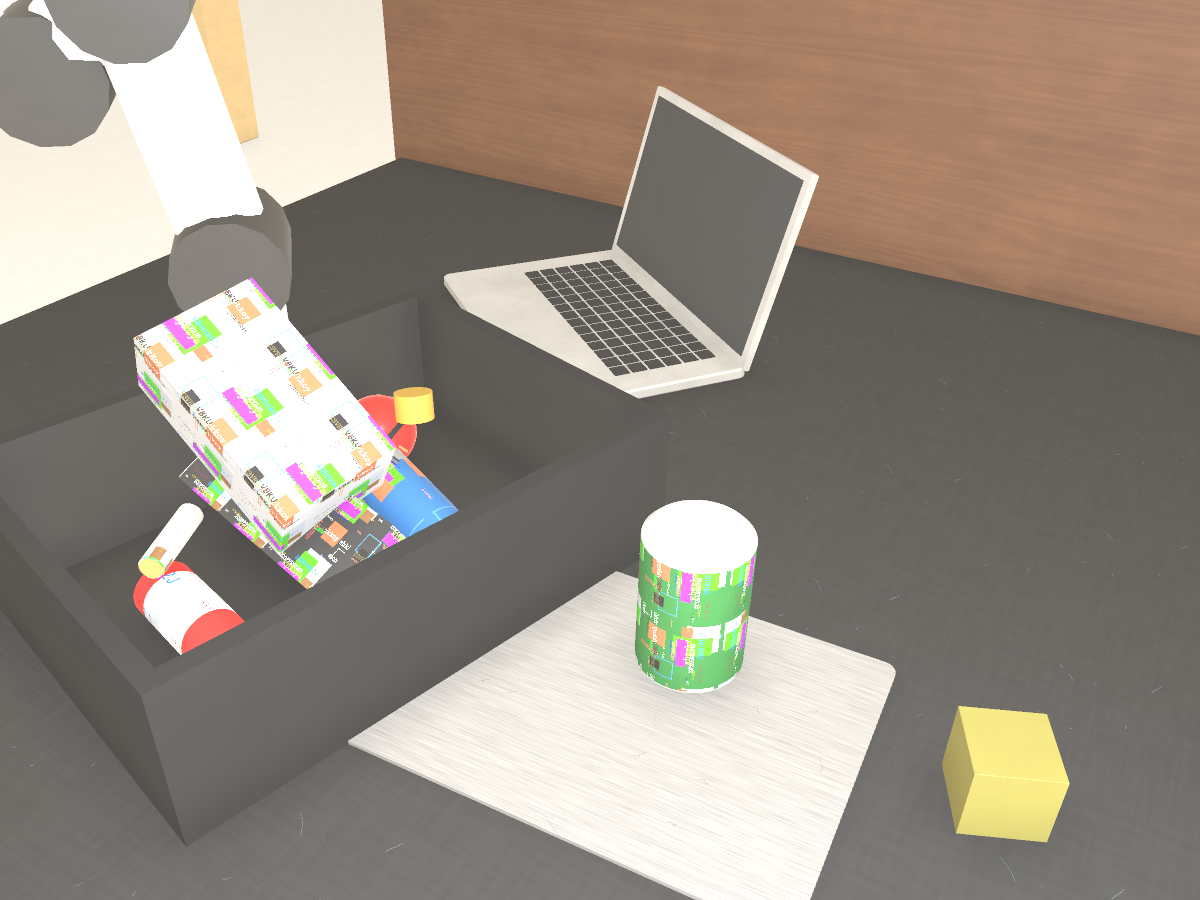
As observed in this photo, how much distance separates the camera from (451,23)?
58.03 inches

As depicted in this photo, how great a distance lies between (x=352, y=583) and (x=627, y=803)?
0.680 ft

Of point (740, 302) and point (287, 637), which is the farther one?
point (740, 302)

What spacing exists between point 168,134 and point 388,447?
34.8 centimetres

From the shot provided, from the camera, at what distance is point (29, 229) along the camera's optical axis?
3.05 m

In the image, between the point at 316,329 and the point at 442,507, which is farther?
the point at 316,329

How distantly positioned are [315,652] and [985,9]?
0.96 metres

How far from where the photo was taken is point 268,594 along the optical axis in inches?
30.82

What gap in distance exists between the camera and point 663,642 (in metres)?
0.69

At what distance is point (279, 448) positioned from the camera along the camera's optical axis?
0.69 metres

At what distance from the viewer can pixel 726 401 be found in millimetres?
1036

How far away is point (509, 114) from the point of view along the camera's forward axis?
149.6cm

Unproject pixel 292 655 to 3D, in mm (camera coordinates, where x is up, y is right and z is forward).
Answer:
(-116, -174, 605)

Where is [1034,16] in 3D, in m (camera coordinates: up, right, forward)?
(0.450, 0.451, 1.113)

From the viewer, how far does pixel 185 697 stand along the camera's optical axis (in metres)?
0.56

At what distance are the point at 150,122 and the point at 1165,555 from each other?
2.857 feet
